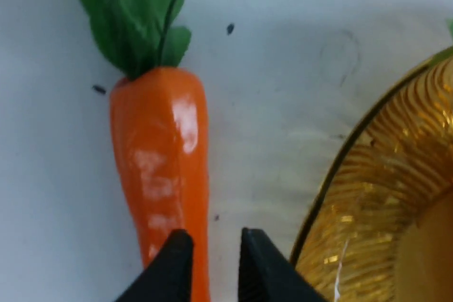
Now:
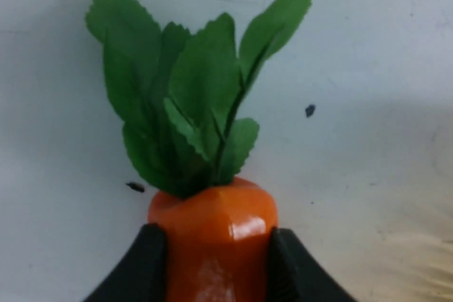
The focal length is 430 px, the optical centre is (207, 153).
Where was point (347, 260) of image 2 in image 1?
[259, 149]
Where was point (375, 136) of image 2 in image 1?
[277, 53]
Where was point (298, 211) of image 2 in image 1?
[221, 111]
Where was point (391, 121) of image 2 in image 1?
[288, 41]
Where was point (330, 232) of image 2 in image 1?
[245, 127]
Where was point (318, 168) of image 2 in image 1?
[234, 77]
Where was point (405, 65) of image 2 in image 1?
out of view
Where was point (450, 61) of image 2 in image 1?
out of view
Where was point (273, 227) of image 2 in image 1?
on the gripper
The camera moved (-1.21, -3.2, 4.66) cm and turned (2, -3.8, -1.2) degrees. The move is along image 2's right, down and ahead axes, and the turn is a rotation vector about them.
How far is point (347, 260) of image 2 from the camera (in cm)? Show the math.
Match in image 1: (259, 149)
Lens distortion: small
Without the rotation = (259, 149) rotated by (-2, 3.8, 1.2) degrees = (288, 165)
Disparity in y = 165 - 260 = -95 px
Pixels from centre = 165 - 153 = 12 px
Depth = (focal length * move down - pixels from centre * move ahead) / disparity = (430 * (-3.2) - 12 * 4.66) / (-95) = (-1376 - 55.92) / (-95) = -1431.92 / (-95) = 15.1 cm
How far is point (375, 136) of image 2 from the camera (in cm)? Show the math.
Match in image 1: (277, 53)
Lens distortion: small
Without the rotation = (277, 53) rotated by (-2, 3.8, 1.2) degrees = (308, 69)
Disparity in x = 308 - 375 = -67 px
Pixels from centre = 308 - 207 = 101 px
Depth = (focal length * move right - pixels from centre * move ahead) / disparity = (430 * (-1.21) - 101 * 4.66) / (-67) = (-520.3 - 470.66) / (-67) = -990.96 / (-67) = 14.8 cm
